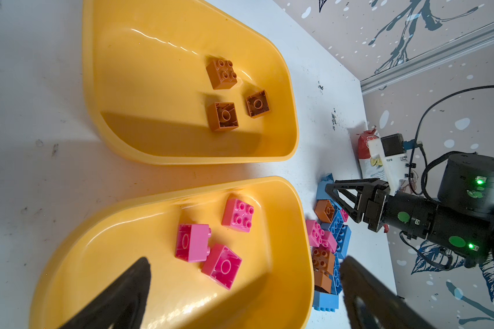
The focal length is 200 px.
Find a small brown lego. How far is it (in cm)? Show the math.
Location: (219, 68)
Opposite edges: (209, 78), (233, 69)
Size in the image = √((233 − 209)² + (78 − 69)²) = 26 px
Actual size ≈ 3.5 cm
Distance from the camera = focal length × actual size ÷ size in the image = 200 × 3.5 ÷ 26 = 26.9 cm
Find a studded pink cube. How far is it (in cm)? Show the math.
Location: (238, 211)
Opposite edges: (224, 211), (251, 218)
Size in the image = √((251 − 224)² + (218 − 211)²) = 28 px
Actual size ≈ 3.6 cm
Distance from the camera = focal length × actual size ÷ size in the image = 200 × 3.6 ÷ 28 = 25.7 cm
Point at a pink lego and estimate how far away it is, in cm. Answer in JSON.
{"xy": [192, 249], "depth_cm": 18.3}
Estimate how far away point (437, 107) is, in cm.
63.0
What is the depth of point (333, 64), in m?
0.61
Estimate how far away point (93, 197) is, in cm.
16.9
